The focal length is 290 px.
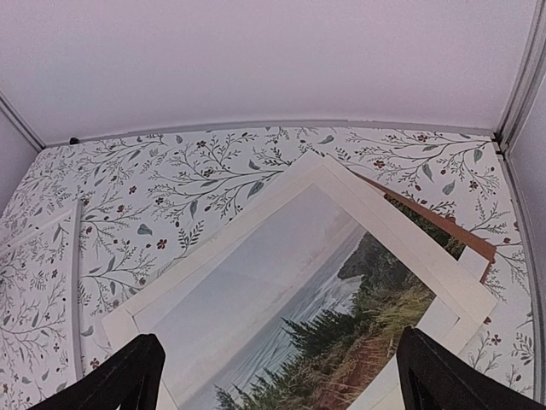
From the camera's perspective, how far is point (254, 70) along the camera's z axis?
426 millimetres

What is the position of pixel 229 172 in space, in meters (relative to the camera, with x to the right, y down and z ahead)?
(-0.070, -0.046, 0.440)

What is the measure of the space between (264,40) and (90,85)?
1.272 feet

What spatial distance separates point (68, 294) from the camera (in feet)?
1.20

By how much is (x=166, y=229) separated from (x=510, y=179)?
52.0 cm

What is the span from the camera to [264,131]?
477 millimetres

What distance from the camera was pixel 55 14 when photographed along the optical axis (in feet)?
1.14

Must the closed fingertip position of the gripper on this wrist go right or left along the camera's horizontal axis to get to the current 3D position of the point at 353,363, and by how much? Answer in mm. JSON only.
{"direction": "right", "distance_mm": 79}

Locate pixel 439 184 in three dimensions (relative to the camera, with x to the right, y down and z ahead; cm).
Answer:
(22.5, -2.6, 35.4)

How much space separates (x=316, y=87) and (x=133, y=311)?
422mm

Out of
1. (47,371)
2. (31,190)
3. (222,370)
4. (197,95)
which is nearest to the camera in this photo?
(222,370)

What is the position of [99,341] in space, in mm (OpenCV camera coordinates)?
(-240, 189, 319)

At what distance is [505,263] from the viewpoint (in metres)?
0.27

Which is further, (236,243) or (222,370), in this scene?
(236,243)

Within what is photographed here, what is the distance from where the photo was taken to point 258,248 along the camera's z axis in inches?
13.96

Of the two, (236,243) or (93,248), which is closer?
(236,243)

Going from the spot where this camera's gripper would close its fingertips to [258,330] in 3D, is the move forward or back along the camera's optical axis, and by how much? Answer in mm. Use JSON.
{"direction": "forward", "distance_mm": 204}

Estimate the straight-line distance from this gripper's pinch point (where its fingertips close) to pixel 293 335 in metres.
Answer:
0.21

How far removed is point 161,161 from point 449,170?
469mm

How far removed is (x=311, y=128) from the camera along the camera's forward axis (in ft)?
1.51

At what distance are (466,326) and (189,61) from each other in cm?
53.5

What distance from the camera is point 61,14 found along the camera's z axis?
0.35 m

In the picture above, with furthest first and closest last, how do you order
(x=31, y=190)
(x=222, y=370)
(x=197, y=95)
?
(x=31, y=190) > (x=197, y=95) > (x=222, y=370)

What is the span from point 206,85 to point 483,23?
17.58 inches

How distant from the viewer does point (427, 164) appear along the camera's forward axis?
375mm

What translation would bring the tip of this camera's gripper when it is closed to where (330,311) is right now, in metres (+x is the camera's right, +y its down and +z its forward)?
(0.058, 0.063, 0.201)

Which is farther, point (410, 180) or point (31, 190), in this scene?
point (31, 190)
